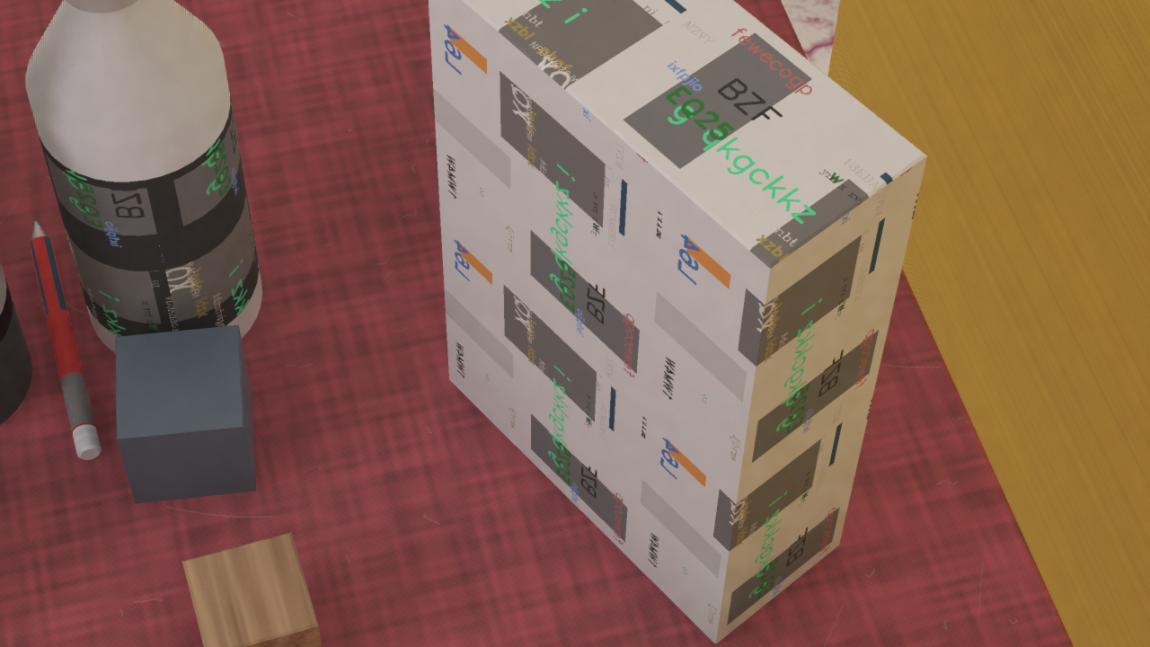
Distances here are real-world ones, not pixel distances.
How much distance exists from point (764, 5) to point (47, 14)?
0.311 metres

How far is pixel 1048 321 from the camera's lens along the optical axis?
1299 mm

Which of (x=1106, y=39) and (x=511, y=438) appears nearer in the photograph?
(x=511, y=438)

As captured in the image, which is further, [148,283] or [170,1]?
[148,283]

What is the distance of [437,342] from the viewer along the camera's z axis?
845 millimetres

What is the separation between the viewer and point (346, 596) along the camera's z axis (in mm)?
780

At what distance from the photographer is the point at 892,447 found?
2.691 ft

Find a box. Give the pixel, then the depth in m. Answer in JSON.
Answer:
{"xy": [669, 275], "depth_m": 0.641}

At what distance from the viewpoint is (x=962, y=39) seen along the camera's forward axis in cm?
134.0

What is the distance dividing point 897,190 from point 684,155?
61 millimetres

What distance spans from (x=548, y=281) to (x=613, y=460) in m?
0.076

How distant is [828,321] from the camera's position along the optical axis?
646mm

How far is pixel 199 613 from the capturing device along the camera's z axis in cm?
73.2

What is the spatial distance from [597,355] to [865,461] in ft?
0.493

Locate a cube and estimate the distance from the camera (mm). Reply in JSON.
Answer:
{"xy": [184, 414], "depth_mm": 771}

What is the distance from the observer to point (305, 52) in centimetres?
93.2

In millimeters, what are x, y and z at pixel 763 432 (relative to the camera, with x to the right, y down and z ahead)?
(58, 33, 668)

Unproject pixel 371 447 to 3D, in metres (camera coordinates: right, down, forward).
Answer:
(-0.076, 0.046, 0.816)

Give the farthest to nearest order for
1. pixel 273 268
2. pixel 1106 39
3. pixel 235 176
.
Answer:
pixel 1106 39, pixel 273 268, pixel 235 176
